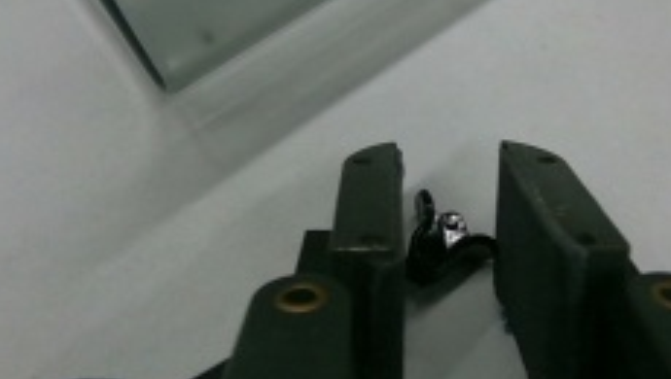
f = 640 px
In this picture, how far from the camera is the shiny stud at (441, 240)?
0.095 metres.

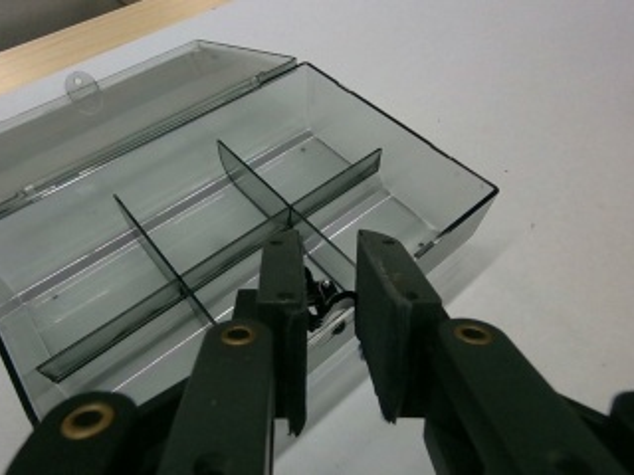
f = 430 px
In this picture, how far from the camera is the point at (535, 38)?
0.347 metres.

